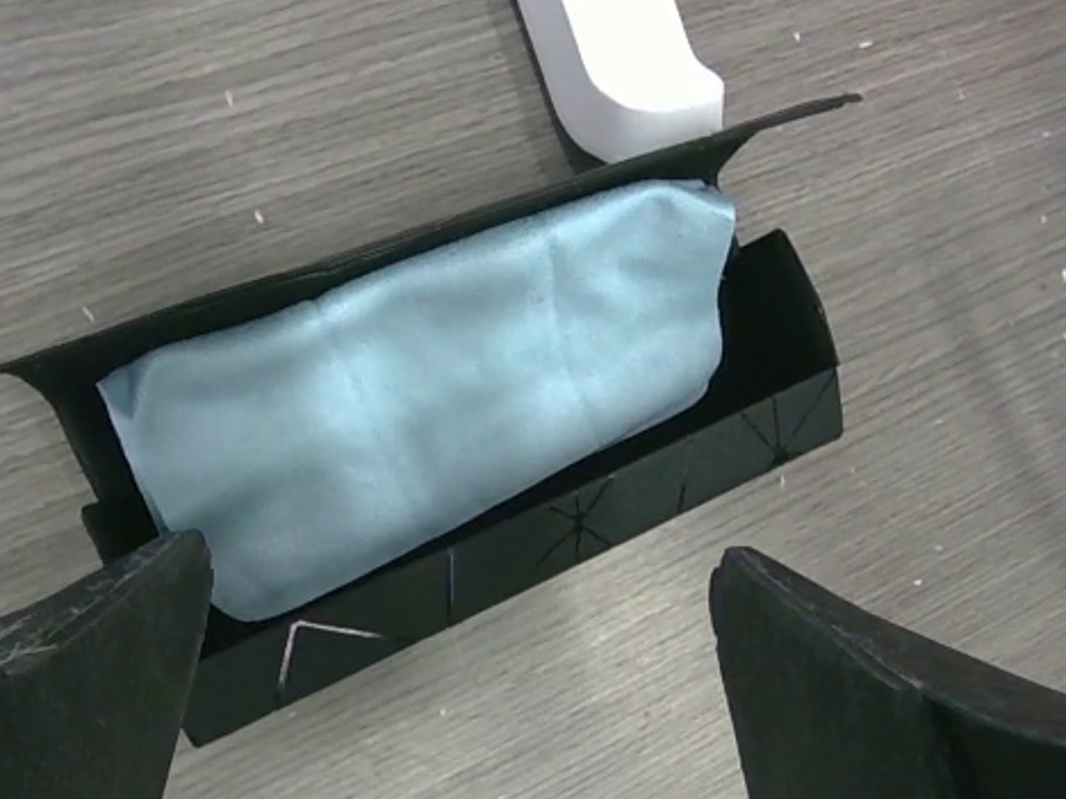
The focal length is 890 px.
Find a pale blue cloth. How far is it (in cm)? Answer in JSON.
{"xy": [326, 433], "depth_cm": 19.2}
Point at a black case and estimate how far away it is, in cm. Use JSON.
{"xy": [773, 404], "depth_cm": 19.6}
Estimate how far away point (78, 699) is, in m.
0.10
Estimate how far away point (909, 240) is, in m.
0.25
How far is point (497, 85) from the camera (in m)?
0.22
